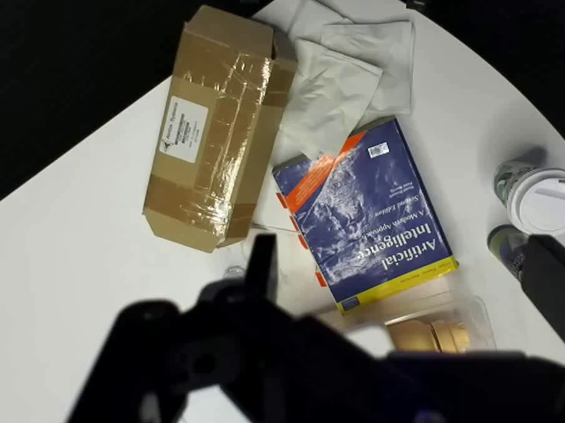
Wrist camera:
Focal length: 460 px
### is the white napkin at (336, 80) thinner than 9 inches across
(1) Yes
(2) No
(1) Yes

### For this image, determine the depth of the cardboard box at (236, 55).
(1) 91.2 inches
(2) 22.0 inches
(3) 44.8 inches
(2) 22.0 inches

### Quick check: the cardboard box at (236, 55) wider than 9 inches?
(1) Yes
(2) No
(2) No

### Estimate the physical length of the cardboard box at (236, 55) from the picture.
(1) 5.9 inches
(2) 25.9 inches
(3) 12.3 inches
(3) 12.3 inches

